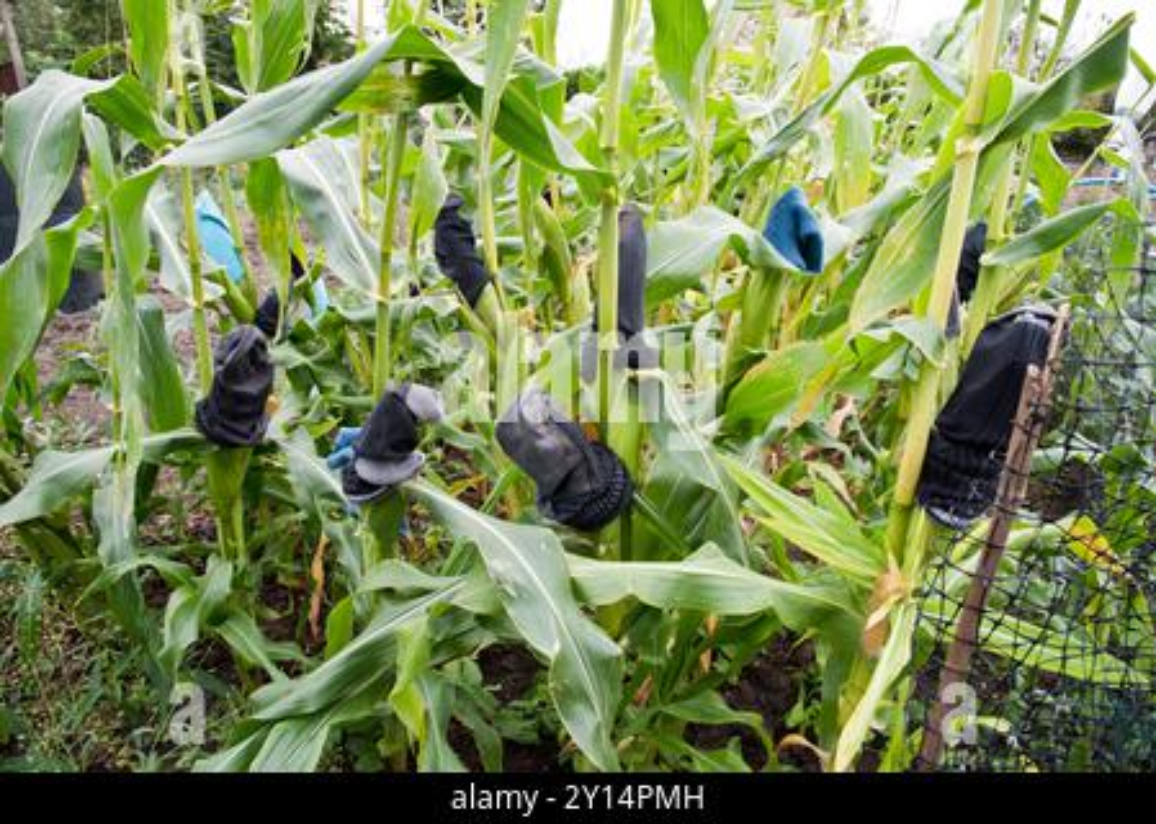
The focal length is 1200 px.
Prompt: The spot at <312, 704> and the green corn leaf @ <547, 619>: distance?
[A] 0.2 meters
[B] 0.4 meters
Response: [B]

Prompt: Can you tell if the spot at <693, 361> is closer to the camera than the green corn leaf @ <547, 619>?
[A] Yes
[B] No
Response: [B]

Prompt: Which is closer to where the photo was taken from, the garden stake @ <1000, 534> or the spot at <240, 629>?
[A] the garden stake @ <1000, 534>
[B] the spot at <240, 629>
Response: [A]

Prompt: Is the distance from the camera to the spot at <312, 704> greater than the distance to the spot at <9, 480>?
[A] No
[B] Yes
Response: [A]

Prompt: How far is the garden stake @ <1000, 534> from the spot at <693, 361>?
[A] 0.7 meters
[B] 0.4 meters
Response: [A]

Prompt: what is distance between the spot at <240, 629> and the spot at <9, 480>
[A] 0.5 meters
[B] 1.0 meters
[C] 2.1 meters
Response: [A]

